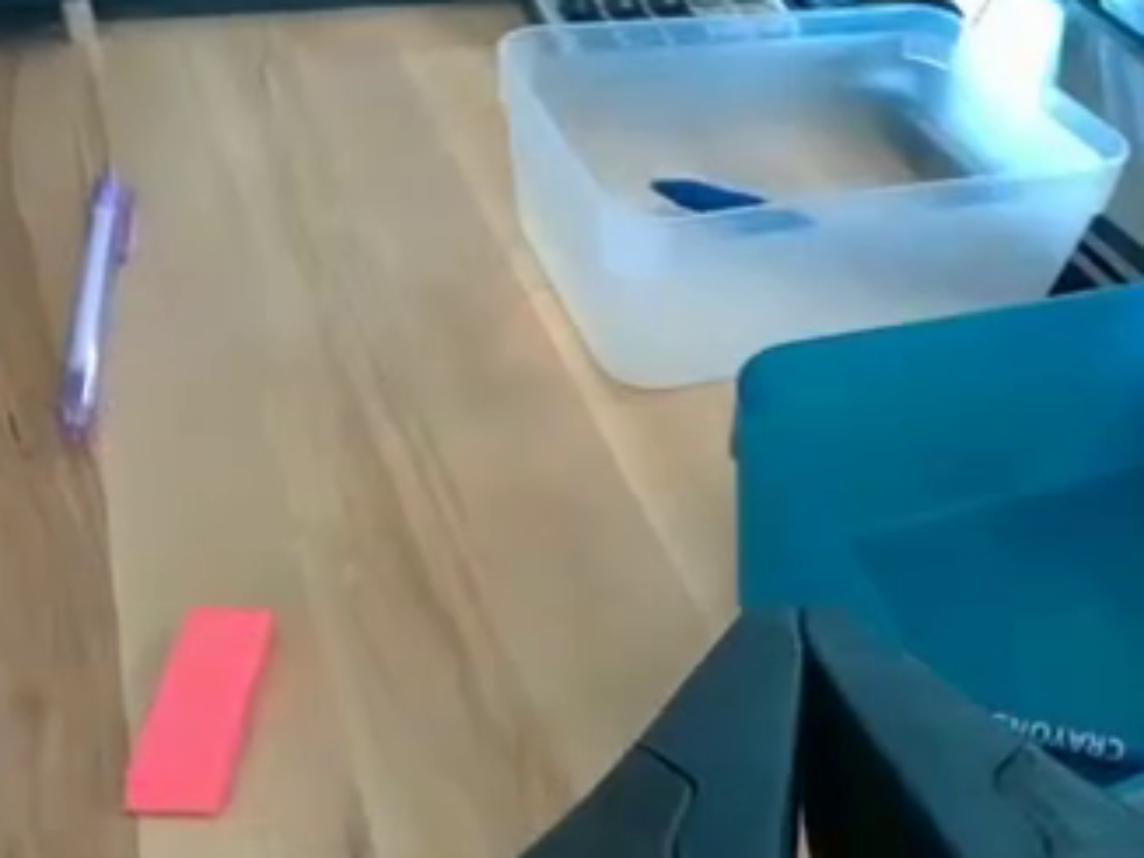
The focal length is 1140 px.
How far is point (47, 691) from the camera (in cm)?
25.0
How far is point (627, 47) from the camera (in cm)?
39.6
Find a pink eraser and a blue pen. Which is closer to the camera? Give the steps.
Pink eraser: pixel (201, 712), depth ≈ 25.0 cm
Blue pen: pixel (106, 246), depth ≈ 36.6 cm
Depths: 25.0 < 36.6
Closer: pink eraser
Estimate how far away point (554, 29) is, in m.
0.38
